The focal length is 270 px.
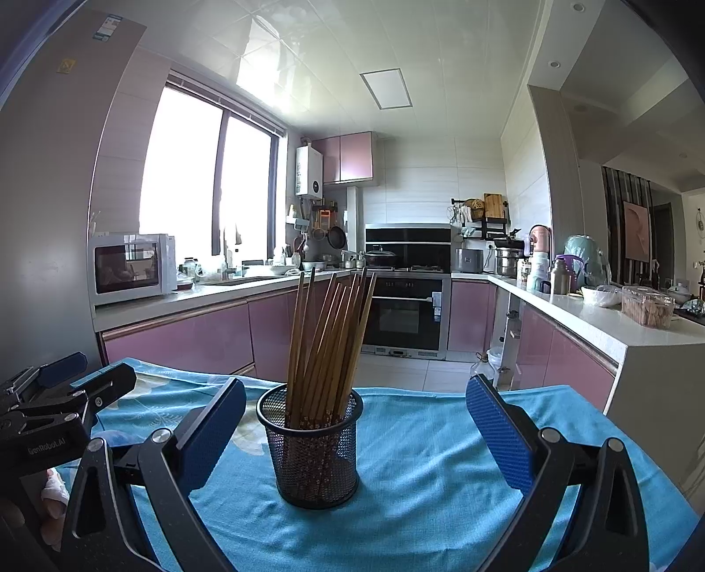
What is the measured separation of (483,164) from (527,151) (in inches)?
37.42

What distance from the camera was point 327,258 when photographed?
292.7cm

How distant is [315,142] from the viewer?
264.9 cm

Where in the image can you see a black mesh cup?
(313, 453)

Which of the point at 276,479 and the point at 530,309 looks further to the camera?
the point at 530,309

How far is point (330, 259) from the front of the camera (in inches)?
115.59

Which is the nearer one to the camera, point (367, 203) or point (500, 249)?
point (500, 249)

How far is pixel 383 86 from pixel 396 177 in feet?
3.923

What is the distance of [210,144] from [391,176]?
1.903 m

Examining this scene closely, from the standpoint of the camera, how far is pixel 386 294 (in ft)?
7.869

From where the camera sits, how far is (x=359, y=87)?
160.9 cm

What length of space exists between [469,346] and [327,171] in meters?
2.278

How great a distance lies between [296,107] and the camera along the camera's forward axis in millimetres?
1895

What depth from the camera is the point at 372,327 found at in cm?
251.1

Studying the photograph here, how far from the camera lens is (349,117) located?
6.976 feet

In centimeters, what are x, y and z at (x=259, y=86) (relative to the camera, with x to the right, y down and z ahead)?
(-72.8, -169.1, 148.4)

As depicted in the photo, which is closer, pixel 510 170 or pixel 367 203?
pixel 510 170

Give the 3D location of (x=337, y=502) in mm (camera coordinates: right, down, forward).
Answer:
(-15, 177, 195)

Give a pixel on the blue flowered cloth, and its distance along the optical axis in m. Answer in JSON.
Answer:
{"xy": [418, 440], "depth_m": 0.290}

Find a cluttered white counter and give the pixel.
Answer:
[617,317]
